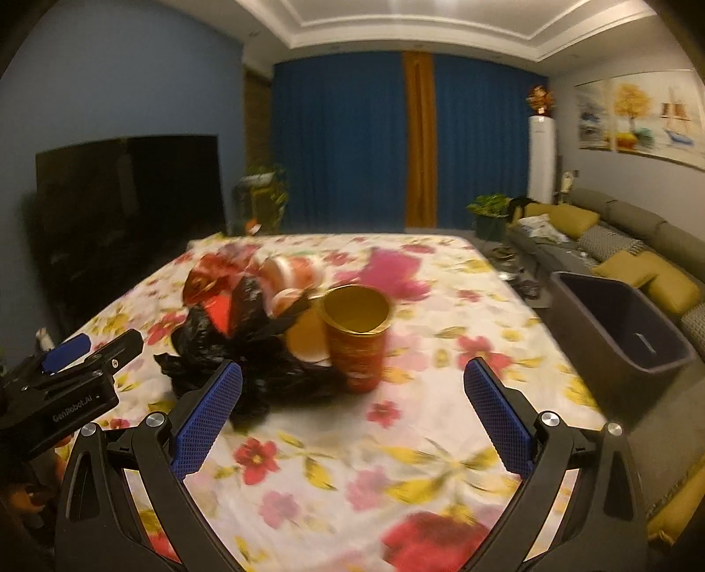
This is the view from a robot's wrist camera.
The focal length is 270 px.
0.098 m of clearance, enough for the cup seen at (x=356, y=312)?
Yep
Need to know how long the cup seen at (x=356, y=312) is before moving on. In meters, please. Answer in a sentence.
I'd guess 0.084 m.
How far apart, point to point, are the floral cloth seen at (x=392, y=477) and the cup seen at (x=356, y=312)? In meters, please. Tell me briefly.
About 0.155 m apart.
